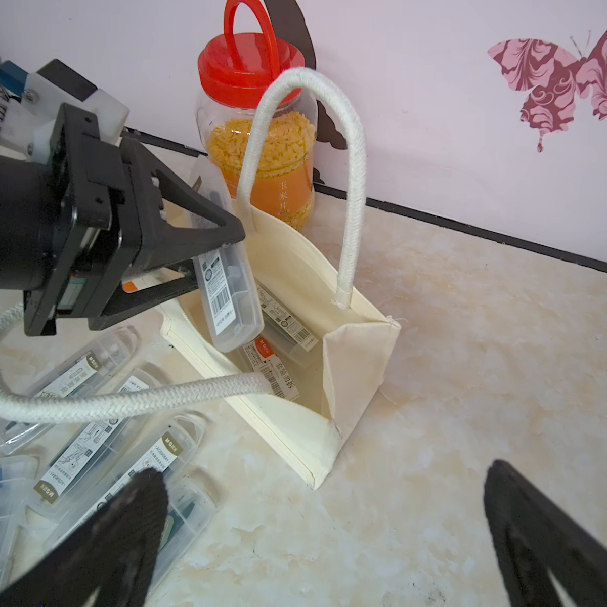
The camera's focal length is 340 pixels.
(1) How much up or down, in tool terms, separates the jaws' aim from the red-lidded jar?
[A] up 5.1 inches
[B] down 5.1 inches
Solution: A
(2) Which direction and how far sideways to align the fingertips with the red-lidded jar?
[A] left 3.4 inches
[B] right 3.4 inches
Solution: A
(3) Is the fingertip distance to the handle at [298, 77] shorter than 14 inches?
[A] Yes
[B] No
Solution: A
